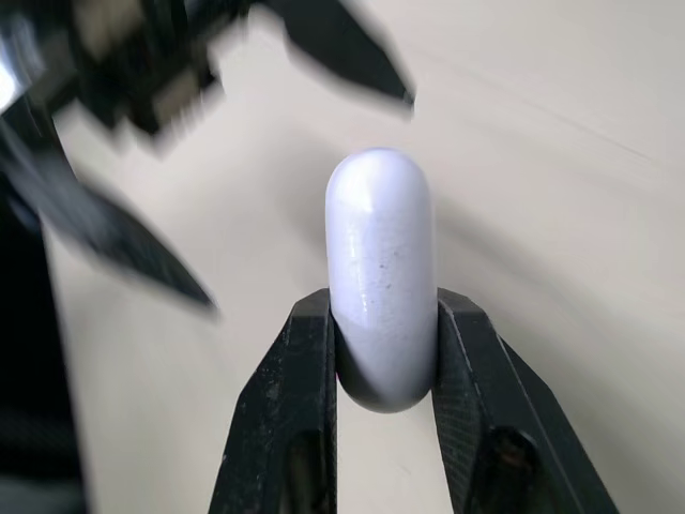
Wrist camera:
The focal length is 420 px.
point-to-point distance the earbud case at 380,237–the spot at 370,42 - 8.3 cm.
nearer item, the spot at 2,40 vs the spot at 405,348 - The spot at 405,348.
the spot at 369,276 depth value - 7.5 cm.
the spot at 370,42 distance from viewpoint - 12.8 cm.
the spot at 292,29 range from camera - 13.2 cm.
